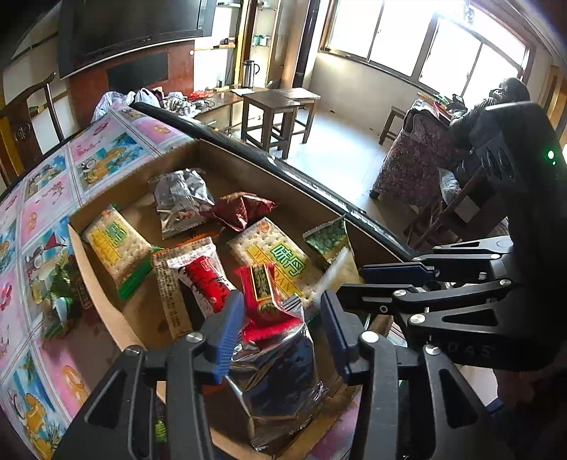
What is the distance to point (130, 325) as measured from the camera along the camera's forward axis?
14.4 centimetres

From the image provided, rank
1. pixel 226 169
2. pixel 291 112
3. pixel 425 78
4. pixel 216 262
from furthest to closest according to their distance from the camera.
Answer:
pixel 425 78 > pixel 291 112 > pixel 226 169 > pixel 216 262

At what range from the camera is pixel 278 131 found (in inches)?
63.15

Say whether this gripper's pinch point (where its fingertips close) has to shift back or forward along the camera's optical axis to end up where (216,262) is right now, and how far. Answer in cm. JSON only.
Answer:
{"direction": "forward", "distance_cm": 2.7}

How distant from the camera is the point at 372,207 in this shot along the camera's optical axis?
57.76 inches

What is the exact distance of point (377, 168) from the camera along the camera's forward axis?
1.84m

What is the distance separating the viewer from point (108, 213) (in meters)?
0.18

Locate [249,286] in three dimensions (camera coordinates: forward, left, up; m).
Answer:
(0.133, 0.020, -0.030)

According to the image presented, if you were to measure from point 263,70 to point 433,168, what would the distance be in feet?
6.71

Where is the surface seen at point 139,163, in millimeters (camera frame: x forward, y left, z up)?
(275, 226, 118)

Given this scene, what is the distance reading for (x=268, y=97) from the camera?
134.2 cm

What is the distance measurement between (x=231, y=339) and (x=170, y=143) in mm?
342

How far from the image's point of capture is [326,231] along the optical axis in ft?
0.62

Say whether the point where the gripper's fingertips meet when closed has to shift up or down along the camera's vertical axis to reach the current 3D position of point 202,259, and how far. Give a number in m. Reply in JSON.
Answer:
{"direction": "up", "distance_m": 0.020}

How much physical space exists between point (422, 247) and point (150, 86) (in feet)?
7.23

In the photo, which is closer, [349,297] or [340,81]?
[349,297]

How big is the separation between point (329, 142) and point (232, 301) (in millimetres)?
2172

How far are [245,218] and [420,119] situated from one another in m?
1.34

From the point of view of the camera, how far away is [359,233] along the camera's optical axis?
0.654ft

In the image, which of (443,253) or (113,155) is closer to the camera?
(443,253)

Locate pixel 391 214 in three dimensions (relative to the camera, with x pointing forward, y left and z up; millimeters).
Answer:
(1461, -803, 175)

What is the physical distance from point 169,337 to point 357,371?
149mm

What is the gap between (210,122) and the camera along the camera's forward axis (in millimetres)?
1503

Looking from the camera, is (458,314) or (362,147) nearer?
(458,314)

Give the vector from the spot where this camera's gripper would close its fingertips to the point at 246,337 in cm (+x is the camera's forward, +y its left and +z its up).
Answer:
(-1.4, 2.1, -2.3)

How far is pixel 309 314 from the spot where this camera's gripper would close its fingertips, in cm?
3.8

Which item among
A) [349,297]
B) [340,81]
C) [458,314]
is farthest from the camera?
[340,81]
